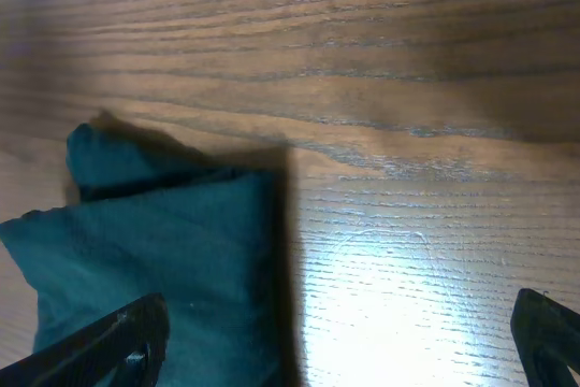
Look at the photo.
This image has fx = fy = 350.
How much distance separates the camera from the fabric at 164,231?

Looks like 18.7 centimetres.

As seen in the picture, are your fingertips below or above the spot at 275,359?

In the picture, the fingertips are above the spot at 275,359.

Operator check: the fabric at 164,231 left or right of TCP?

Left.

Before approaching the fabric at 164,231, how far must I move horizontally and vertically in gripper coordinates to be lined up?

It's 9.4 centimetres left and 2.6 centimetres down in the gripper's frame.

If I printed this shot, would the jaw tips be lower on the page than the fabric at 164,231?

Yes.

